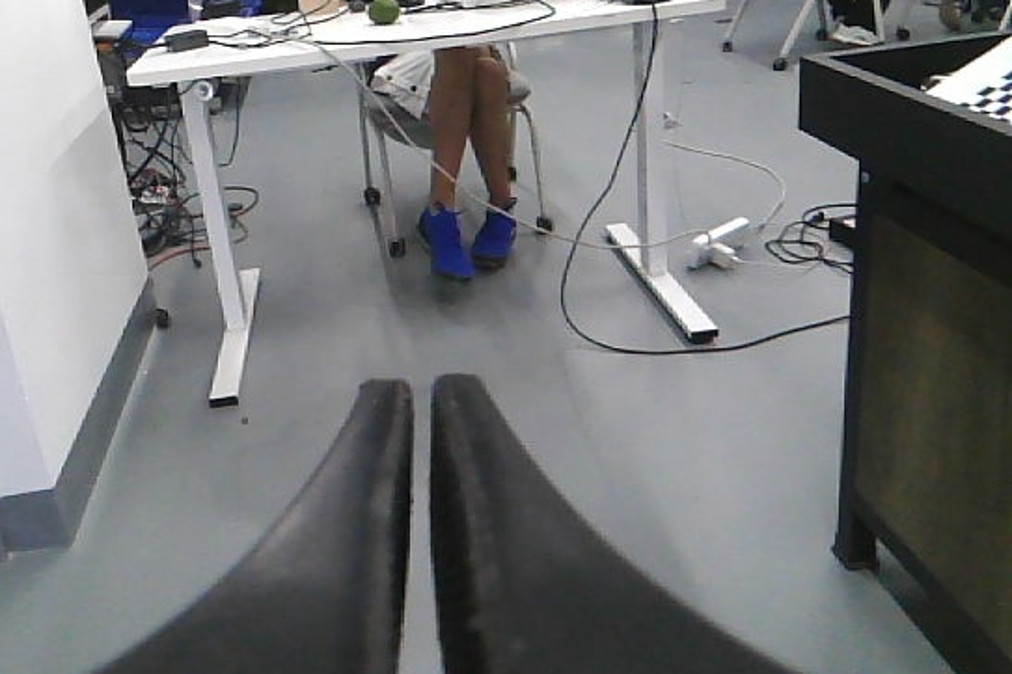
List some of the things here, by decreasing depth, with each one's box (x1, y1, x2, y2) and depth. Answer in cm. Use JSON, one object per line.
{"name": "white office chair", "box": [358, 45, 554, 259], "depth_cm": 257.2}
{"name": "blue shoe", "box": [472, 199, 516, 270], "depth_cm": 256.1}
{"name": "blue shoe", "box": [417, 207, 475, 281], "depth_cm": 244.6}
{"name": "white power strip", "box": [686, 216, 751, 270], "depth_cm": 239.0}
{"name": "black power adapter", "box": [164, 30, 209, 52], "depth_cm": 199.0}
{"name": "black and white checkerboard", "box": [928, 37, 1012, 123], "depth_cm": 104.8}

